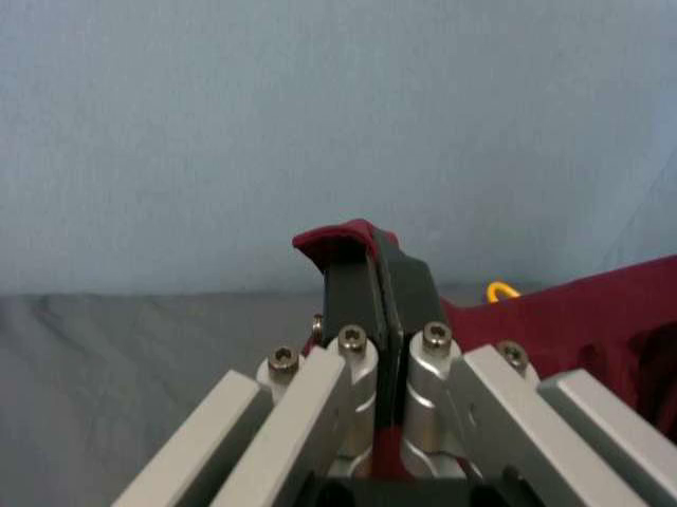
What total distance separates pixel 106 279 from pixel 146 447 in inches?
8.84

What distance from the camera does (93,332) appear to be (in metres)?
0.353

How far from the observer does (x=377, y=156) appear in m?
0.428

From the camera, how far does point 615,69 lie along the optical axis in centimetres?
42.9

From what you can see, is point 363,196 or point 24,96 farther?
point 363,196

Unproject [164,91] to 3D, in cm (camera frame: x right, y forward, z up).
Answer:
(-17.1, 34.5, 12.5)

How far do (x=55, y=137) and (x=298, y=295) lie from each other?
1.009 feet

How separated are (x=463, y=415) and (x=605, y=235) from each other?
0.637 metres

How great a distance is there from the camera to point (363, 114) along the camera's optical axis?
1.307 ft

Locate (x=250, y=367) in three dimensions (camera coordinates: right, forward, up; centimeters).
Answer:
(-9.0, 37.2, -9.0)

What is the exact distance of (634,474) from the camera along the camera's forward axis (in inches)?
2.40

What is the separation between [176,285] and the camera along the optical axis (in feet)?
1.506

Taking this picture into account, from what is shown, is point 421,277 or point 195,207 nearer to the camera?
point 421,277

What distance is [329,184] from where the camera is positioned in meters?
0.434

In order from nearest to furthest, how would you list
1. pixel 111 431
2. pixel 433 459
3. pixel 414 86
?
pixel 433 459
pixel 111 431
pixel 414 86

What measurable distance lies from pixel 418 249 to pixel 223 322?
285 millimetres

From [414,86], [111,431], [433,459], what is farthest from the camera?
[414,86]

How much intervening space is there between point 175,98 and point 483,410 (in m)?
0.369

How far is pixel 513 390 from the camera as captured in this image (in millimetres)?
72

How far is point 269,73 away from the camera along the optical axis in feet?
1.168

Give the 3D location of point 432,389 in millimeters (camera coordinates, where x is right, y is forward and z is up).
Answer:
(26, 91, -27)

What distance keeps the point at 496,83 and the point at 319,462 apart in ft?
1.428

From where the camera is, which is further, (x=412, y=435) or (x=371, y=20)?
(x=371, y=20)
